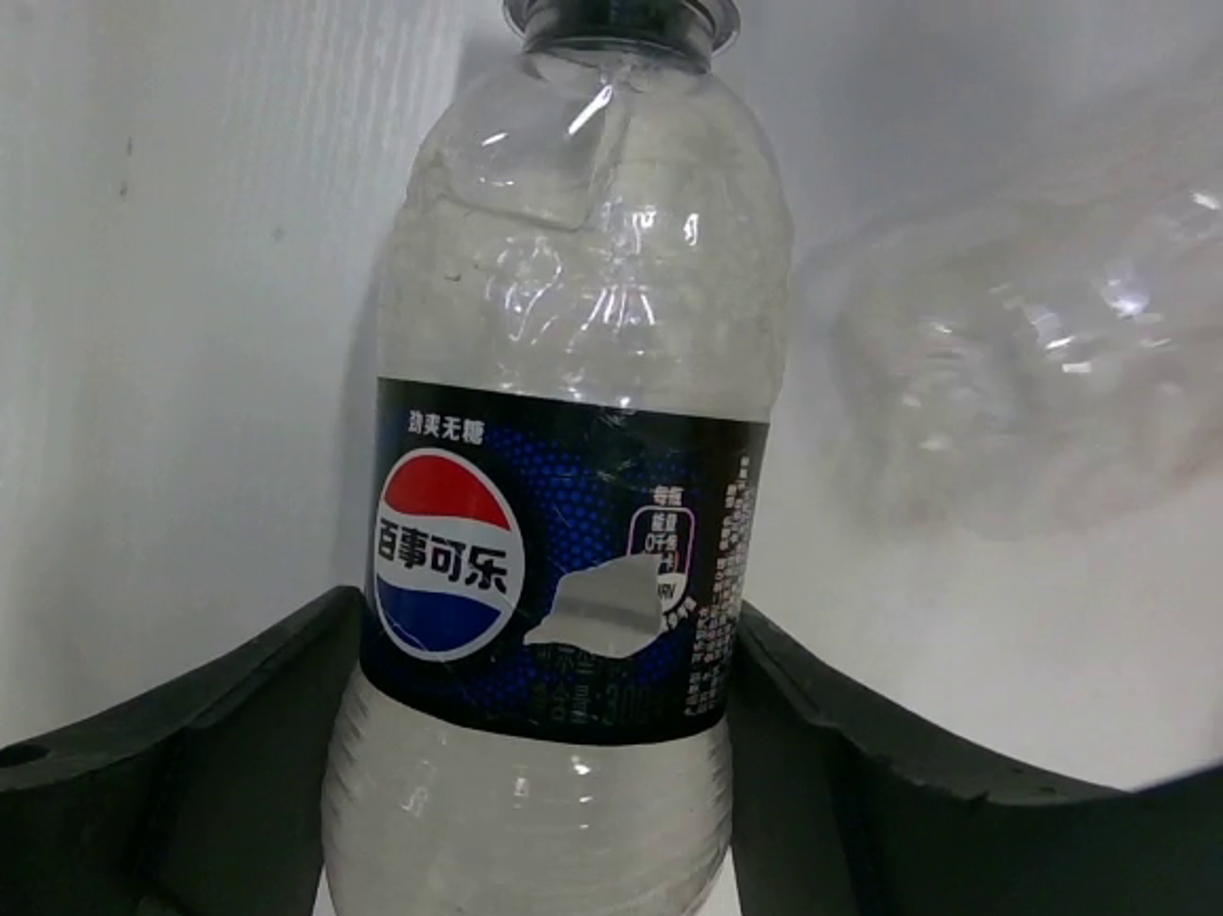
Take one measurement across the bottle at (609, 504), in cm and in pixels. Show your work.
Physical size ≈ 5.2 cm
Opposite edges: (378, 479), (750, 520)
Size in the image = √((750 − 378)² + (520 − 479)²) = 374 px
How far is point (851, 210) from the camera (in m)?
0.174
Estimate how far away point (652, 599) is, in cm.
10.8
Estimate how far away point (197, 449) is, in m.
0.164
